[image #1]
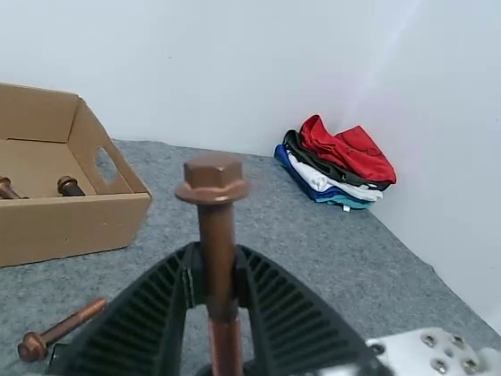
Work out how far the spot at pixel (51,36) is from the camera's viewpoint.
approximately 45.3 centimeters
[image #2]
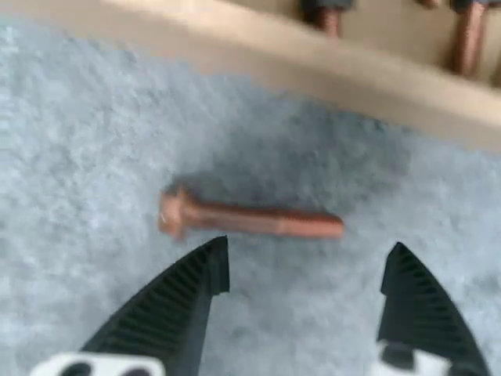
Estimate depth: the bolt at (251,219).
approximately 13.7 centimeters
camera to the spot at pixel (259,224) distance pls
approximately 13.8 centimeters
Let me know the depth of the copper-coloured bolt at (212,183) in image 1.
approximately 11.7 centimeters
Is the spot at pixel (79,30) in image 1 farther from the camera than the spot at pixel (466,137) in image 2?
yes
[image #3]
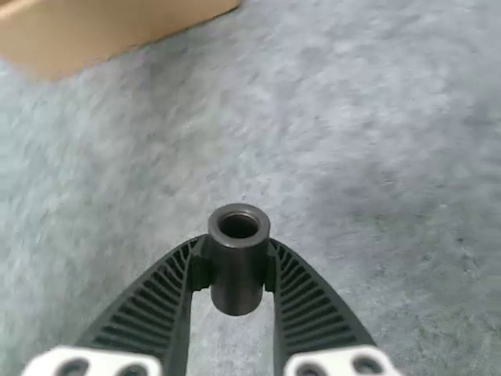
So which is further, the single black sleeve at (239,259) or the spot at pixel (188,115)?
the spot at pixel (188,115)
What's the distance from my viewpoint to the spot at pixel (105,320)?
approximately 8.4 centimeters
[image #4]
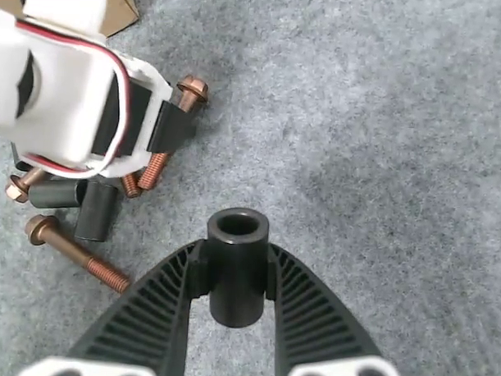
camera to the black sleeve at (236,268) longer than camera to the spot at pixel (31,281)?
no
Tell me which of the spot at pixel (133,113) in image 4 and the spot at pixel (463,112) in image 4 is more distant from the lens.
the spot at pixel (463,112) in image 4
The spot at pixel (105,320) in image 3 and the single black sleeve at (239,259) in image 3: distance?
approximately 4.1 centimeters
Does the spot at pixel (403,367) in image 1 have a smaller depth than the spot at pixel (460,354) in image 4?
yes
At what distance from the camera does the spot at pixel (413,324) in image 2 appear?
approximately 8.8 centimeters
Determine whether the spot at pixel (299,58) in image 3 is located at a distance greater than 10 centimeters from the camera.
yes
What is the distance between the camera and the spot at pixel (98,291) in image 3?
approximately 23.4 centimeters
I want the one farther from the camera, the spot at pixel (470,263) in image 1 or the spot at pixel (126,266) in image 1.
the spot at pixel (470,263) in image 1
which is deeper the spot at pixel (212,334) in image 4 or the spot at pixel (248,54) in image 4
the spot at pixel (248,54) in image 4
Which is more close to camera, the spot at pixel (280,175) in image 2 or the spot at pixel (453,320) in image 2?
the spot at pixel (453,320) in image 2
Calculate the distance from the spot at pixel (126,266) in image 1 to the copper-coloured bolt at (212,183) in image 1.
approximately 29.6 centimeters
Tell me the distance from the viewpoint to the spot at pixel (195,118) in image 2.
approximately 13.3 centimeters
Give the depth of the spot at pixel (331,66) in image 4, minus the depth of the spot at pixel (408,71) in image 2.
15.5 centimeters
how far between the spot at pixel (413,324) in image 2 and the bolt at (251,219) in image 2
approximately 6.6 centimeters
